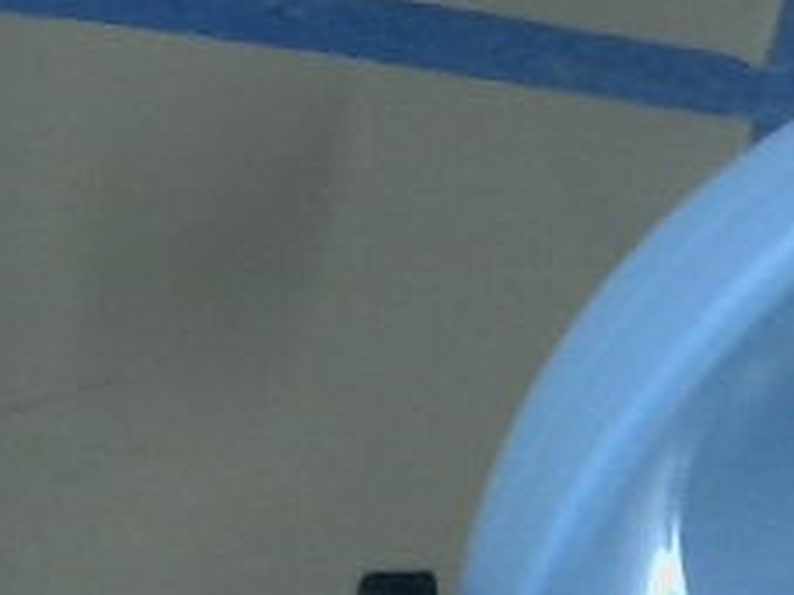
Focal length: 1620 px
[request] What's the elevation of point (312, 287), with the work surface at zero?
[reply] 0.0 centimetres
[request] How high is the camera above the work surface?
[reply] 23.9 centimetres
